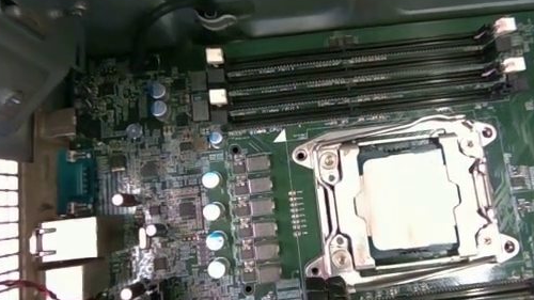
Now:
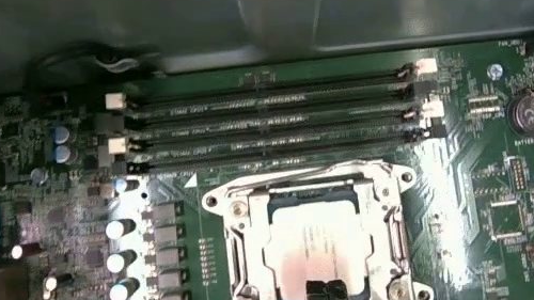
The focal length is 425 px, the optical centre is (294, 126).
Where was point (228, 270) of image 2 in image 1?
[319, 220]
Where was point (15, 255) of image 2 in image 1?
[116, 203]
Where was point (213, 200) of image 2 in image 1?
[301, 154]
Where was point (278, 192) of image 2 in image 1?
[366, 145]
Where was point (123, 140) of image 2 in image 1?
[223, 91]
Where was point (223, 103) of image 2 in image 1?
[310, 62]
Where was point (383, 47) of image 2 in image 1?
[460, 12]
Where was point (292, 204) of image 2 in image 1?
[380, 156]
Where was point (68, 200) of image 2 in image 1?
[162, 154]
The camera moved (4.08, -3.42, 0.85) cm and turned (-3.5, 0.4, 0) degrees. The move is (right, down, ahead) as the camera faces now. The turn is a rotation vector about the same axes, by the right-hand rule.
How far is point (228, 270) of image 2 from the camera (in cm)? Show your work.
Same point in image 1: (319, 220)
Lens distortion: small
Without the rotation = (319, 220) rotated by (3.5, -0.4, 0) degrees = (316, 193)
Shift in x = 316 - 228 = 88 px
Pixels from centre = 316 - 294 = 22 px
Depth = (focal length * move right - pixels from centre * move ahead) / shift = (425 * 4.08 - 22 * 0.85) / 88 = (1734 - 18.7) / 88 = 1715.3 / 88 = 19.5 cm
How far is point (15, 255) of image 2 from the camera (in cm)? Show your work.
Same point in image 1: (116, 203)
Lens distortion: small
Without the rotation = (116, 203) rotated by (3.5, -0.4, 0) degrees = (114, 177)
Shift in x = 114 - 15 = 99 px
Pixels from centre = 114 - 294 = -180 px
Depth = (focal length * move right - pixels from centre * move ahead) / shift = (425 * 4.08 - (-180) * 0.85) / 99 = (1734 - (-153)) / 99 = 1887 / 99 = 19.1 cm
